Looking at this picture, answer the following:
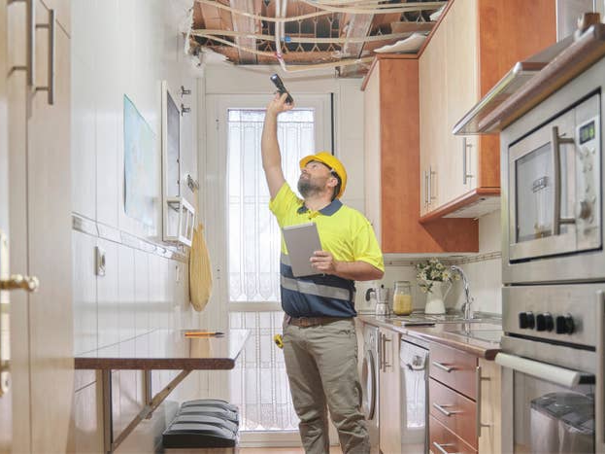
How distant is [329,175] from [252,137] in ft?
5.70

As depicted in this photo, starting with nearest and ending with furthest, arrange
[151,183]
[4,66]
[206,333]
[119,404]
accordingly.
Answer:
[4,66] → [119,404] → [206,333] → [151,183]

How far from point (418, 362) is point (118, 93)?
1631 millimetres

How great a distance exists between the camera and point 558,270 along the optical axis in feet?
4.94

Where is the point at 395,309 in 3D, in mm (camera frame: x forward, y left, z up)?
(4341, -584, -517)

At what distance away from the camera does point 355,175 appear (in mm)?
4920

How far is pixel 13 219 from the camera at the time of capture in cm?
117

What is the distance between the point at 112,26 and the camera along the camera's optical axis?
2.44 metres

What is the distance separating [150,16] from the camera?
3199 mm

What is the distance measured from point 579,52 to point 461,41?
195 cm

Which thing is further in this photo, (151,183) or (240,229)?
(240,229)

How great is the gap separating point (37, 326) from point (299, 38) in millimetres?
3462

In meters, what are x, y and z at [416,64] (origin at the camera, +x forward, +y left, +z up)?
(4.31, -0.71, 1.01)

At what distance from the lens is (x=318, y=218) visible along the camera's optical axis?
10.6 ft

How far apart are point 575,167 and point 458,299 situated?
3.03 metres

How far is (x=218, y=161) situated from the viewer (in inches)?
195

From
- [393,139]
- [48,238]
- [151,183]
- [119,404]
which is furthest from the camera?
[393,139]

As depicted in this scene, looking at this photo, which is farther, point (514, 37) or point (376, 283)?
point (376, 283)

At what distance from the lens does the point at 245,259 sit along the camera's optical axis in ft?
16.0

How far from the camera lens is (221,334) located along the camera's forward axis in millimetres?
2533

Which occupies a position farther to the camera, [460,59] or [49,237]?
[460,59]

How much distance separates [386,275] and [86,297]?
3.03 meters

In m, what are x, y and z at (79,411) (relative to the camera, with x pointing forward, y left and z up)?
(1.70, 0.54, -0.45)
